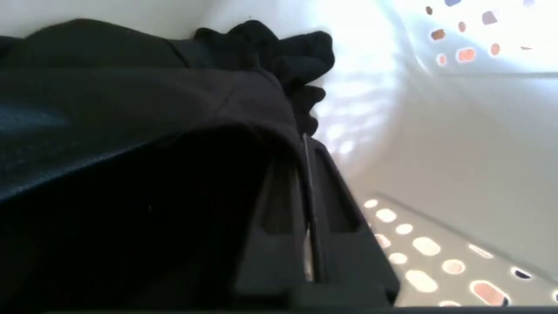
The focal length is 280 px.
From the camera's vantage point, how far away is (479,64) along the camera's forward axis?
30.8cm

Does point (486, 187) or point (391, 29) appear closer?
point (486, 187)

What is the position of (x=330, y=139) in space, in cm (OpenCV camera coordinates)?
(8.1, -2.6, 43.0)

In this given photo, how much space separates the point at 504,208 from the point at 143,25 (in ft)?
1.494

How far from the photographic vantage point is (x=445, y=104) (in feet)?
1.120

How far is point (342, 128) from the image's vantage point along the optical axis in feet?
1.404

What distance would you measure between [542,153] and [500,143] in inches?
1.40

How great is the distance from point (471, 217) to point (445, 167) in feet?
0.220

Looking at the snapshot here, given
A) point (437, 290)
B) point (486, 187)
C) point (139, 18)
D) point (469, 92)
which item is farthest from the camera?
point (139, 18)

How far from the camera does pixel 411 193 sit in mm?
323

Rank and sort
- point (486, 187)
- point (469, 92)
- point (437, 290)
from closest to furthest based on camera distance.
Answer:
point (437, 290) → point (486, 187) → point (469, 92)

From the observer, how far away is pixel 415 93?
1.252ft

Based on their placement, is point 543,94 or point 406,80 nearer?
point 543,94

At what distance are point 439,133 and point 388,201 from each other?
10.1 centimetres

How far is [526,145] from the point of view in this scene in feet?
0.847

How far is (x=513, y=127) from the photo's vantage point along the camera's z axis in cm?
27.2

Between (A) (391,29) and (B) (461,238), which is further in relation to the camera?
(A) (391,29)

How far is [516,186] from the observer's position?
25.1cm

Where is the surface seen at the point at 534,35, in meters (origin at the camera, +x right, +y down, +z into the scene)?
(0.236, -0.112, 0.257)

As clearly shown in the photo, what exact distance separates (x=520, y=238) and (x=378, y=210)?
0.139 metres

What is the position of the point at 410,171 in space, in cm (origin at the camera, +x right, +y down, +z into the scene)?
(16.3, 1.7, 34.5)

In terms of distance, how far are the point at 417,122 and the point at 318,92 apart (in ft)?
0.448

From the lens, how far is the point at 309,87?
15.63 inches
